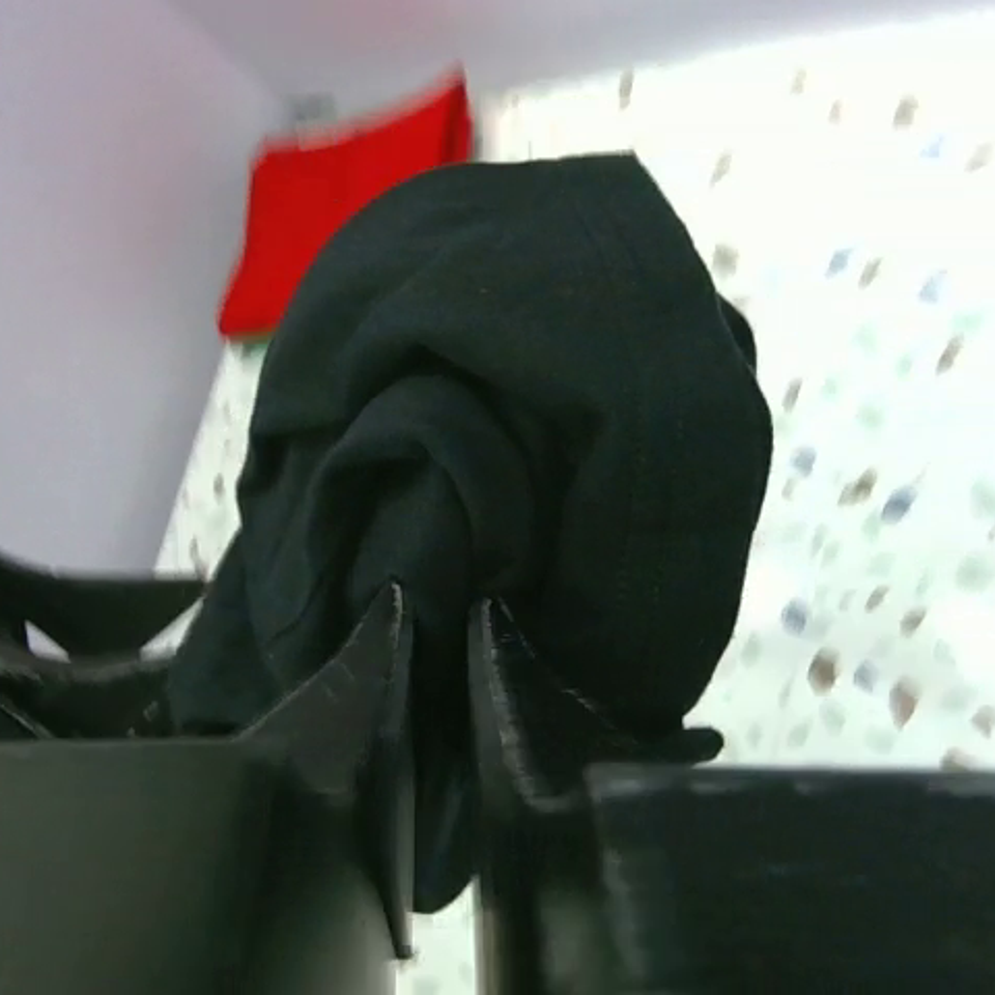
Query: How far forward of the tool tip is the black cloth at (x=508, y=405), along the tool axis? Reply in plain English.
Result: For the fingertips to be even with the black cloth at (x=508, y=405), the arm must advance 25 mm.
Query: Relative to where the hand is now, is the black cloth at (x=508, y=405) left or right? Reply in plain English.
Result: Relative to the end effector, the black cloth at (x=508, y=405) falls on the right.
